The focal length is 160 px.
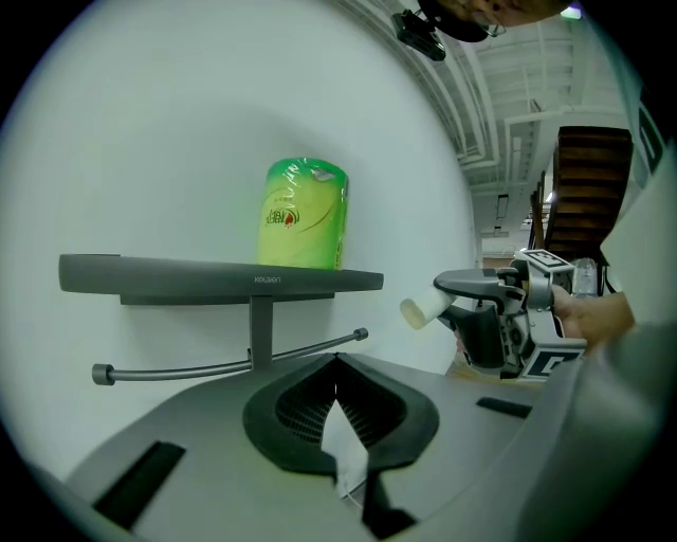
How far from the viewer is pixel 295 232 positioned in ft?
0.417

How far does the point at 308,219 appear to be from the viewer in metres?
0.128

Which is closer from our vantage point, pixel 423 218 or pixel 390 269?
pixel 390 269

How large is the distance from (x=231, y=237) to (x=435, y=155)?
1.018 meters

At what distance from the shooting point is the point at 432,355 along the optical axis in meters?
0.692

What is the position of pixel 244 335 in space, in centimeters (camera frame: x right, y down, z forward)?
(-11.4, 7.8, 17.1)

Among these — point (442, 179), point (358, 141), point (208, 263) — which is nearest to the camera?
point (208, 263)

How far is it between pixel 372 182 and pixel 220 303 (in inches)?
13.59

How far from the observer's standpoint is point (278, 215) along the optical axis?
127mm

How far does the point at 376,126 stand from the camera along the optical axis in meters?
0.321

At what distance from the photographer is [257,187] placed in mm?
171

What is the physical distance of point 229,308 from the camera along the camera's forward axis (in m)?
0.159

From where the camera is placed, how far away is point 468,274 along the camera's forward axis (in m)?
0.164

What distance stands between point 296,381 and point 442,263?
80.7 centimetres

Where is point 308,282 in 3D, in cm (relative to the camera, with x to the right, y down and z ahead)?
(-2.3, 0.8, 11.9)

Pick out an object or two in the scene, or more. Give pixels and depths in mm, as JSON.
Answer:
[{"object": "bare metal rod", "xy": [212, 371], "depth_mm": 94}, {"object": "roll", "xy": [305, 212], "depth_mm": 127}, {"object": "shelf", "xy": [212, 276], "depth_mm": 78}]

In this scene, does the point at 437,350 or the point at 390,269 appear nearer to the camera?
the point at 390,269

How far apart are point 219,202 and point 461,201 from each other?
1804mm
